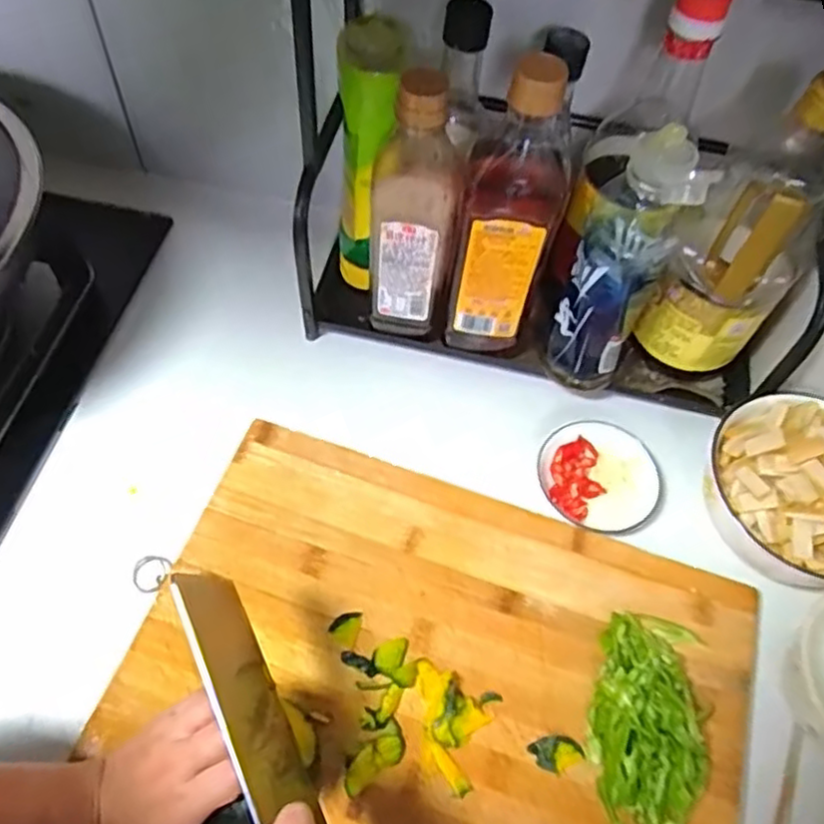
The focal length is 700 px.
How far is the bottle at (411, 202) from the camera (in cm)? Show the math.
Opposite edges: (437, 70), (391, 332)
Actual size ≈ 20.5 cm
Size in the image = √((437 − 391)² + (332 − 70)²) = 266 px
Distance = focal length × actual size ÷ size in the image = 700 × 20.5 ÷ 266 = 53.9 cm
